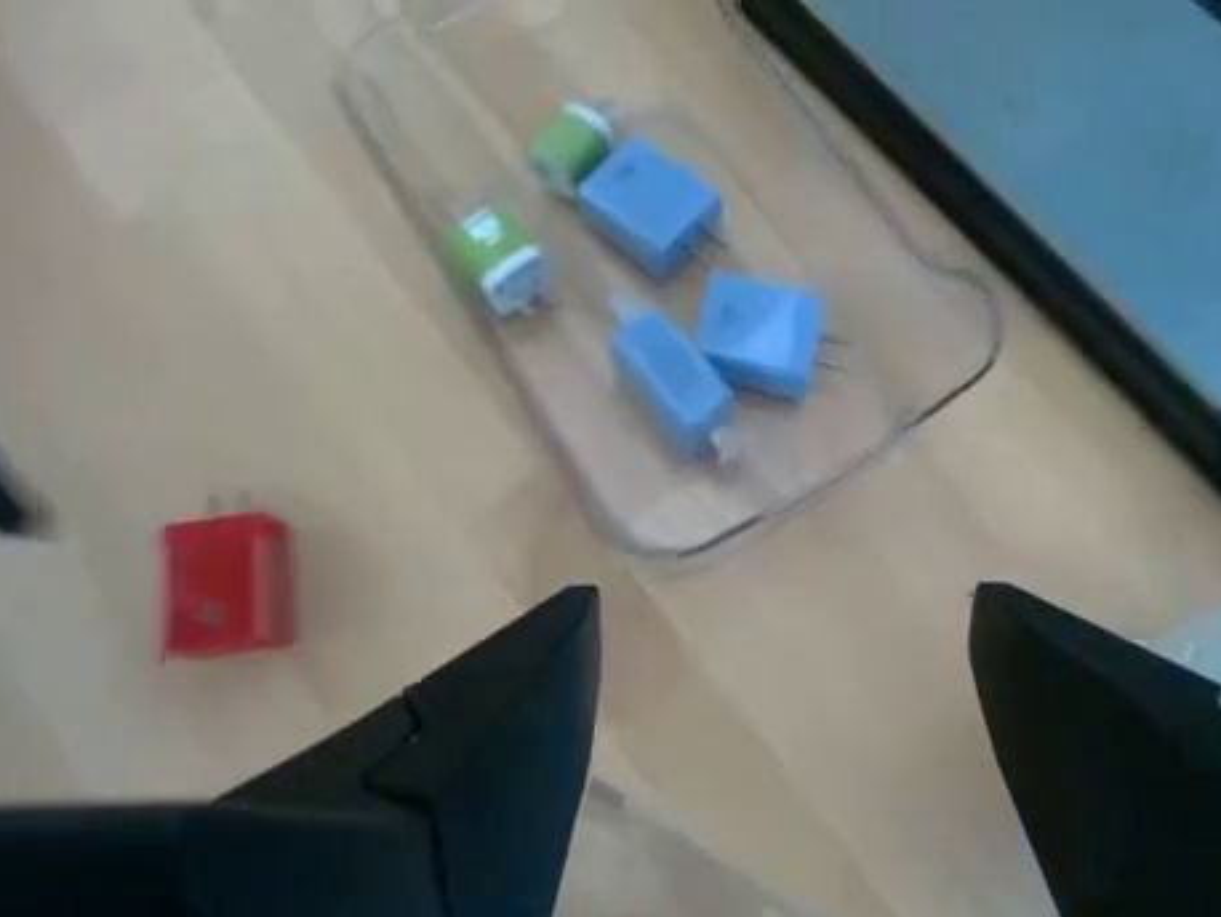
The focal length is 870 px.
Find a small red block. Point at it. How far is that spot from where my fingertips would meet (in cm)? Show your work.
Where the fingertips would meet: at (801, 622), depth ≈ 10.9 cm
Small red block: at (225, 550), depth ≈ 36.4 cm
Ahead = object depth - fingertip depth = 36.4 - 10.9 = 25.5 cm
Right of the fingertips ≈ -21.8 cm
Down from the fingertips ≈ 1.4 cm
Straight-line distance = √(ahead² + right² + down²) = √(25.5² + (-21.8)² + 1.4²) = 33.6 cm
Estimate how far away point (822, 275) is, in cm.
43.8
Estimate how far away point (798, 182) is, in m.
0.452
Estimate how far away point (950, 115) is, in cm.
146.1
